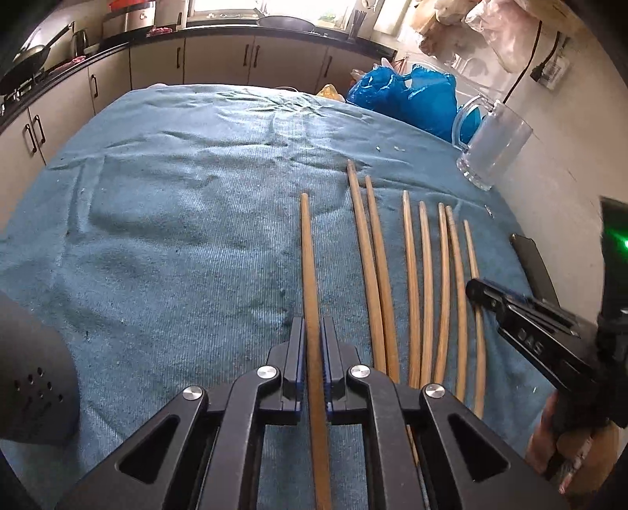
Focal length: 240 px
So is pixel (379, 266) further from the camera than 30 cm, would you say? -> no
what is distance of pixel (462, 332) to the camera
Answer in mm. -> 152 mm
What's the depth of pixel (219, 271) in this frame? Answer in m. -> 0.134 m
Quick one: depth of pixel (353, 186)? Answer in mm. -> 205 mm
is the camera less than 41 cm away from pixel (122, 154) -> yes
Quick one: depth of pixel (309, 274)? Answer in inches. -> 5.7 in
